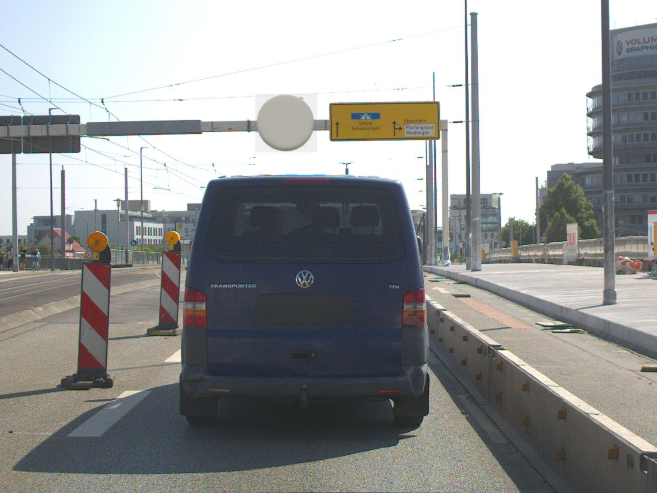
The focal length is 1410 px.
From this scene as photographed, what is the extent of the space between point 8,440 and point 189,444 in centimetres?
135

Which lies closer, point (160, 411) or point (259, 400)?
point (259, 400)

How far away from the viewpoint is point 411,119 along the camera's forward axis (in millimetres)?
73961

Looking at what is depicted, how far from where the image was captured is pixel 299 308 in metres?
9.86

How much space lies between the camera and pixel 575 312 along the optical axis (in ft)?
84.4

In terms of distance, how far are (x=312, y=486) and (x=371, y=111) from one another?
66.2 meters

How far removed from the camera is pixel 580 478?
8.11 metres

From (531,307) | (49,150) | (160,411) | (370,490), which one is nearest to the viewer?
(370,490)

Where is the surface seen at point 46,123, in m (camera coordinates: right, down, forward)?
(-15.07, -6.56, 75.40)

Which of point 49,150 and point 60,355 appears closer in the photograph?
point 60,355

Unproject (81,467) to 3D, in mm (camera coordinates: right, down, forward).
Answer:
(-1585, 1403, 9030)

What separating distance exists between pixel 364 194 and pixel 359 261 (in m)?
0.47

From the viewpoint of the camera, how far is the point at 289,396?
9.72 m

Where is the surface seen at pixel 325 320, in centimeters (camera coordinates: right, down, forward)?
(-2, 52, 989)

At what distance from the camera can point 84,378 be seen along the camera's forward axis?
44.5 ft

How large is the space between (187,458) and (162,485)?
1018mm

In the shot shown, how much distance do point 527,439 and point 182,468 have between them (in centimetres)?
276

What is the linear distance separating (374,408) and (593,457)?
2568 mm

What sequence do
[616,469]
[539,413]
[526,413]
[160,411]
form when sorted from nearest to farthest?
[616,469]
[539,413]
[526,413]
[160,411]

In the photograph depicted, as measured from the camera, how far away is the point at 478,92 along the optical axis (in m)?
56.9

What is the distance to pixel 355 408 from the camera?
10.1 meters

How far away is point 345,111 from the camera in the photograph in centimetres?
7408

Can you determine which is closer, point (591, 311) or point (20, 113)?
point (591, 311)
